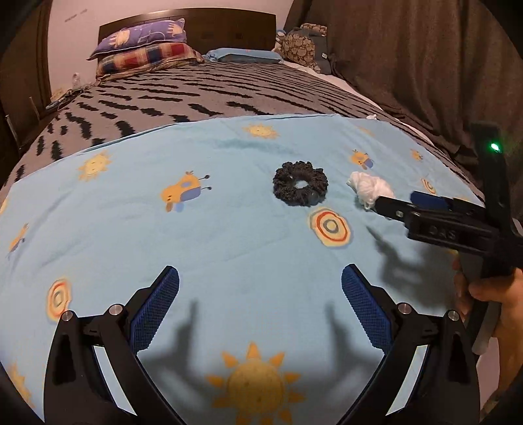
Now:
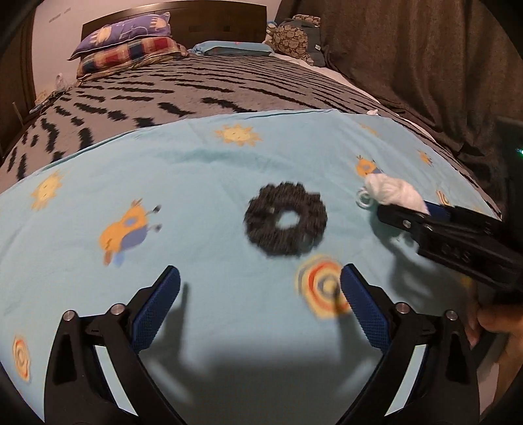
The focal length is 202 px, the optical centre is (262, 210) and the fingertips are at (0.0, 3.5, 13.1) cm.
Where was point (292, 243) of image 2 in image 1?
[304, 196]
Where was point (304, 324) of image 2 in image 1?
[314, 247]
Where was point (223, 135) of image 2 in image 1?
[249, 131]
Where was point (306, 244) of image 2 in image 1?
[314, 198]
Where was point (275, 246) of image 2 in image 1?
[294, 197]
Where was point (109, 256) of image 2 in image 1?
[170, 205]
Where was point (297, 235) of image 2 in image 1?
[308, 191]
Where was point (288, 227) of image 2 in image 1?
[302, 187]
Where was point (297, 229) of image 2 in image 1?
[308, 188]
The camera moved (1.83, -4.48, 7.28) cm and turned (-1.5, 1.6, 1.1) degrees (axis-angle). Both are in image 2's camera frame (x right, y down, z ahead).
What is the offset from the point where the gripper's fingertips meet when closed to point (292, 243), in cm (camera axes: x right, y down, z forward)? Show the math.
In image 1: (304, 196)
Lens distortion: small
Corrected for the turn = (304, 196) rotated by (1.5, -1.6, -1.1) degrees = (298, 190)
Shift in y = 190 - 243 = -53 px
Pixels from centre = 190 - 210 = -20 px
Depth = (focal length * move down - pixels from centre * move ahead) / shift = (202 * (-4.48) - (-20) * 7.28) / (-53) = (-904.96 - (-145.6)) / (-53) = -759.36 / (-53) = 14.3 cm
Right of the camera = (x - centre x) * depth / focal length = (292 - 262) * 14.3 / 202 = 2.1 cm
Down from the camera = (y - centre y) * depth / focal length = (243 - 210) * 14.3 / 202 = 2.3 cm
Offset = (right, down, depth) - fingertips = (2.1, 2.3, 14.3) - (0.0, 3.5, 13.1) = (2.1, -1.2, 1.2) cm
Would closing now pinch that exact spot? maybe
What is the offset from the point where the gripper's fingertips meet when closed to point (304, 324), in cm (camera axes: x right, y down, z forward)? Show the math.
In image 1: (314, 247)
Lens distortion: too large to triangulate
Depth by eye ~ 11.2 cm
Right of the camera ~ 2.7 cm
Down from the camera ~ 7.3 cm
Offset = (right, down, depth) - fingertips = (2.7, 7.3, 11.2) - (0.0, 3.5, 13.1) = (2.7, 3.8, -1.9) cm
Would closing now pinch that exact spot? no
